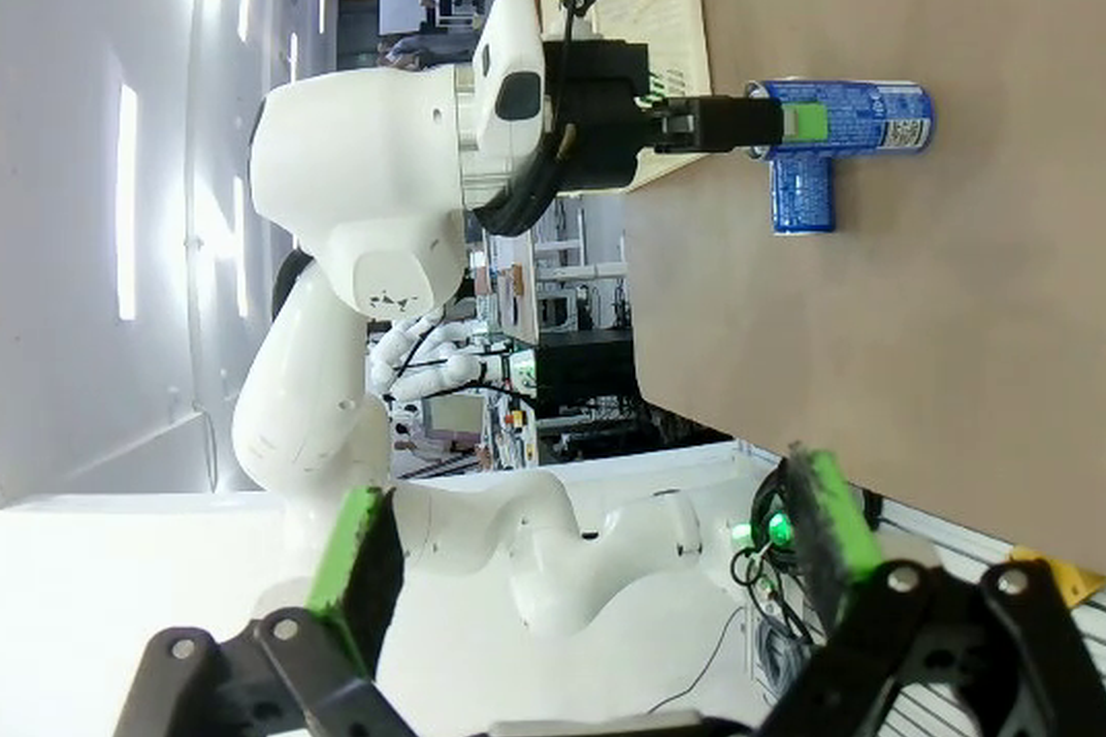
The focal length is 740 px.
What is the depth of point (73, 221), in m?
2.437
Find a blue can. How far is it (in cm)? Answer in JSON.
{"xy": [814, 205], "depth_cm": 59.7}
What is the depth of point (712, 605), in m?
1.280
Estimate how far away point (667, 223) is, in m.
1.014
